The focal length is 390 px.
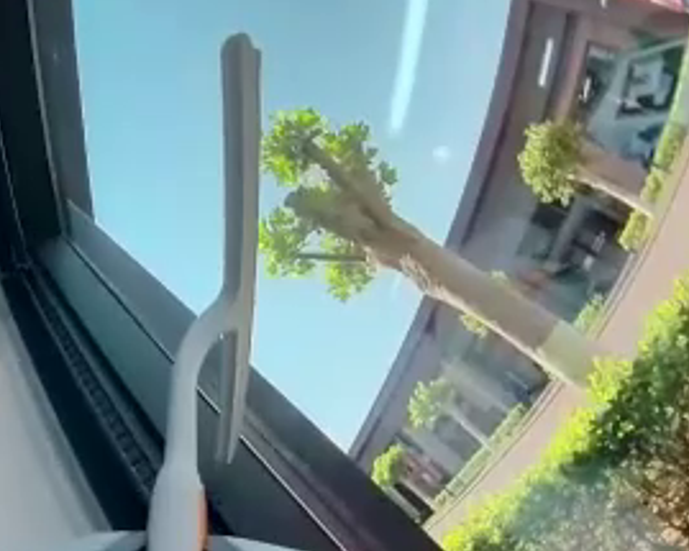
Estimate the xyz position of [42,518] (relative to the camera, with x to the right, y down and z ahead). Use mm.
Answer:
(-225, 194, 203)

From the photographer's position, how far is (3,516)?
0.188 m

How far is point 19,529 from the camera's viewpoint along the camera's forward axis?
0.612 ft

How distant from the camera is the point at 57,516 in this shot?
211 millimetres

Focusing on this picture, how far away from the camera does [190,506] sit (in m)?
0.086

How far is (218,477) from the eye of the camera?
0.231m

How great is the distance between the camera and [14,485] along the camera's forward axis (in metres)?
0.213

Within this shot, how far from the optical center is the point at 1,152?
32.0cm

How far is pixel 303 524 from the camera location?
0.740ft

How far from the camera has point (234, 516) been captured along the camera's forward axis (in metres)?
0.212
